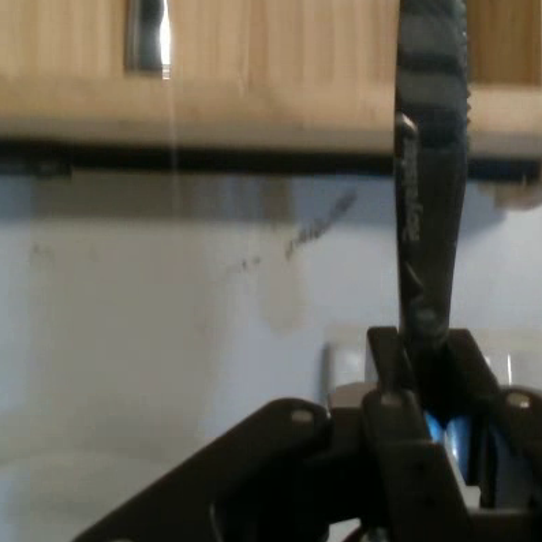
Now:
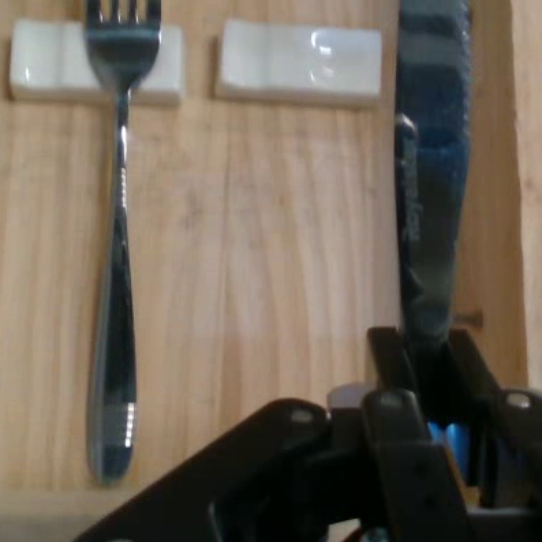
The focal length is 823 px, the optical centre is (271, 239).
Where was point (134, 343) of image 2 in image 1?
[165, 4]
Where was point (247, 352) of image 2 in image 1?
[273, 20]
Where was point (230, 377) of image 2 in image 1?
[256, 42]
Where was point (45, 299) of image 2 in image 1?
out of view
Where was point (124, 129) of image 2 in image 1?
out of view
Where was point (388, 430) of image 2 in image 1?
on the gripper
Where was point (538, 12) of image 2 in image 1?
out of view
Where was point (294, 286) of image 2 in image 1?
out of view
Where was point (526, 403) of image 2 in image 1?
on the gripper
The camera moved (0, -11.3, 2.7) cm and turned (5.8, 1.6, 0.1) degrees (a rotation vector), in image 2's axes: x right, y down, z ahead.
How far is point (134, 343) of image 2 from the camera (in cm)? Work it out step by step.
Same point in image 1: (165, 4)
Lens distortion: small
Corrected for the turn = (165, 4) rotated by (-5.8, -1.6, -0.1) degrees = (144, 91)
Parallax in y = 91 - 343 = -252 px
Pixels from centre = 91 - 239 = -148 px
Depth = (focal length × move down - pixels from centre × move ahead) / parallax = (823 × (-11.3) - (-148) × 2.7) / (-252) = (-9299.9 - (-399.6)) / (-252) = -8900.3 / (-252) = 35.3 cm
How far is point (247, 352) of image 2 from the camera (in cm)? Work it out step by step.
Same point in image 1: (273, 20)
Lens distortion: small
Corrected for the turn = (273, 20) rotated by (-5.8, -1.6, -0.1) degrees = (250, 107)
Parallax in y = 107 - 352 = -245 px
Pixels from centre = 107 - 239 = -132 px
Depth = (focal length × move down - pixels from centre × move ahead) / parallax = (823 × (-11.3) - (-132) × 2.7) / (-245) = (-9299.9 - (-356.4)) / (-245) = -8943.5 / (-245) = 36.5 cm
